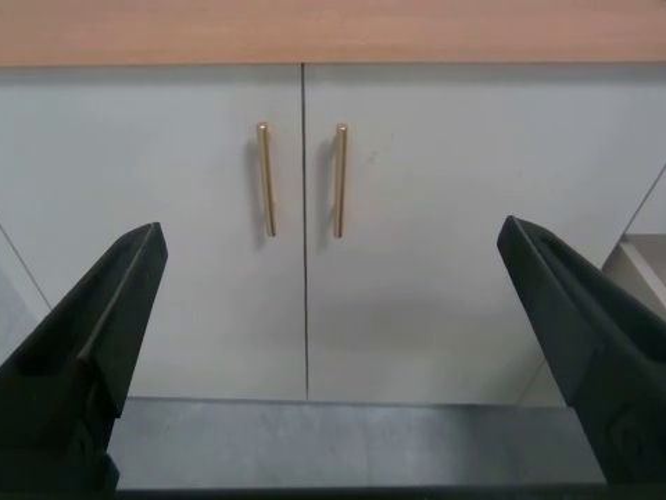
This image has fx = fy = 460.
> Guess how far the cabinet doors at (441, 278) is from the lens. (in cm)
Depth: 63 centimetres.
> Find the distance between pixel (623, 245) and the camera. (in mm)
Its depth is about 610 millimetres.
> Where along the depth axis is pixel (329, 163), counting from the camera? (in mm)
Pixel (329, 163) sits about 494 millimetres away.
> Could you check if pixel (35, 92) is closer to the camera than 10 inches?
no
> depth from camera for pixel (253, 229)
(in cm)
It's about 56 centimetres away.
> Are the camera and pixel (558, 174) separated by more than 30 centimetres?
yes
